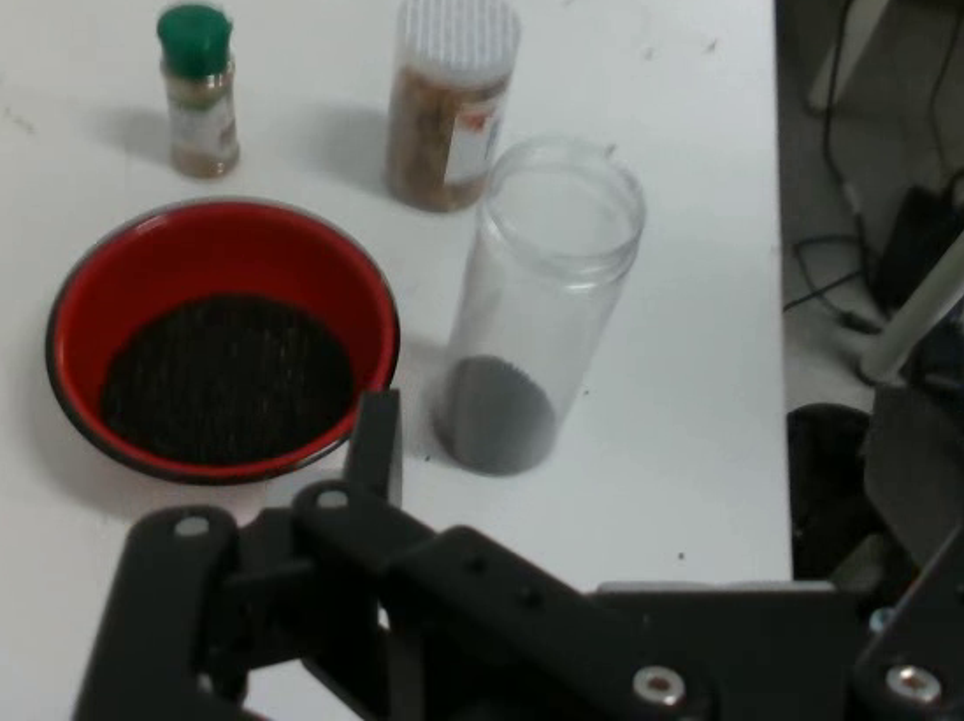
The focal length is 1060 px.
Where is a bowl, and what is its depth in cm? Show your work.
Position in the image: (222, 339)
Edge pixels: (46, 342), (399, 342)
Span in the image = 399 - 46 = 353 px
Real span ≈ 15.5 cm
Distance = focal length * real span / span in the image = 1060 * 15.5 / 353 = 46.5 cm
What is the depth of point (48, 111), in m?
0.623
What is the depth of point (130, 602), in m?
0.113
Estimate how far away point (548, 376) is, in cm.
45.3
